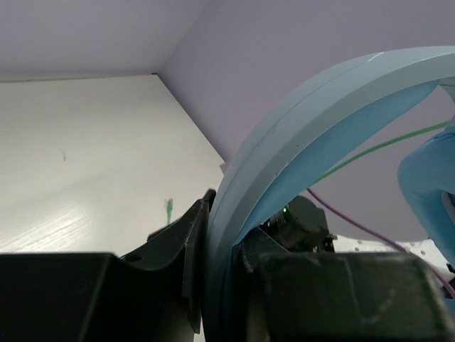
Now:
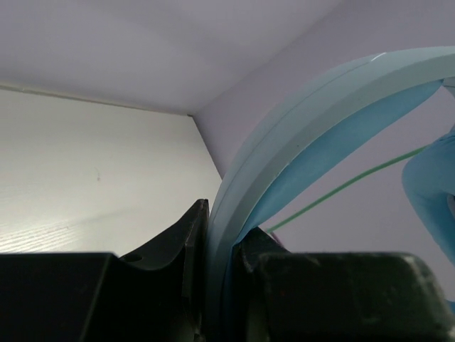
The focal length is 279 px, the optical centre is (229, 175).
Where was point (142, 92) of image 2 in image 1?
[91, 58]
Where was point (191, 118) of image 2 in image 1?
[156, 76]
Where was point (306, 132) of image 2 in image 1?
moved
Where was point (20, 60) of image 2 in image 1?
out of view
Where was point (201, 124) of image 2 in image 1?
[168, 80]
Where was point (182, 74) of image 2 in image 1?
[127, 28]
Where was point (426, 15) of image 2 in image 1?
out of view
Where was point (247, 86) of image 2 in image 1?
[204, 26]
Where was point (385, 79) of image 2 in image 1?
moved
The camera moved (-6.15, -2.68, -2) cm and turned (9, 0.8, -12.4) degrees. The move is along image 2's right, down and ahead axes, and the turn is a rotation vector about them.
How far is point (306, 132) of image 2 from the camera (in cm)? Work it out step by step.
In image 1: it moved, so can't triangulate
Estimated depth ≈ 8.2 cm
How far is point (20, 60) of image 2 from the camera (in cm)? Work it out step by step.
In image 1: out of view, so can't triangulate
Estimated depth ≈ 47.8 cm
